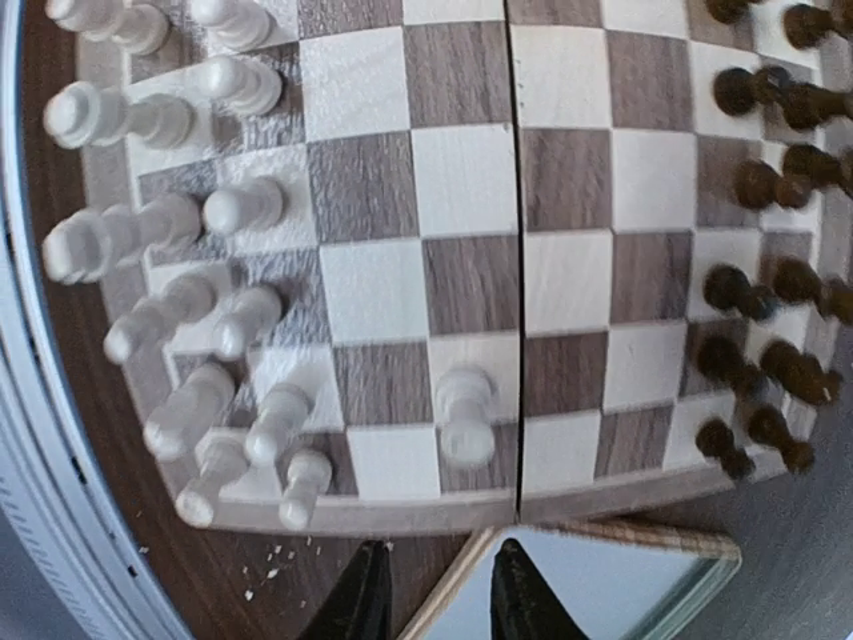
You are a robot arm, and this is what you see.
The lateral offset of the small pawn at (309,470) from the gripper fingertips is 0.043 meters left.
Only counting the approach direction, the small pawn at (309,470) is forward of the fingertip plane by 0.048 meters.
